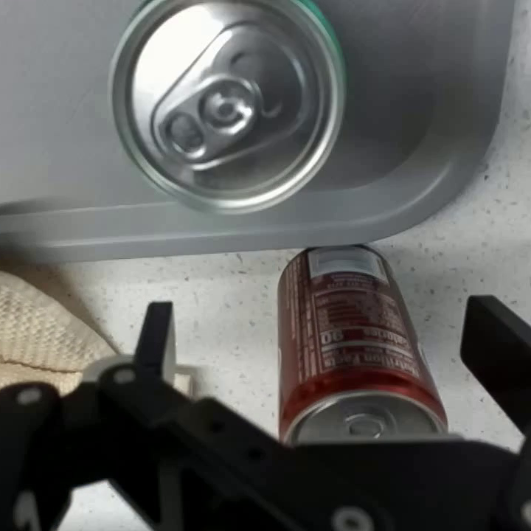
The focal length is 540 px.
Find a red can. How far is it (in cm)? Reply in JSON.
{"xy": [349, 340], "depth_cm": 18.8}
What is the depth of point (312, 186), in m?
0.24
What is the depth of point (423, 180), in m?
0.23
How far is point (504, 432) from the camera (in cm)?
30.7
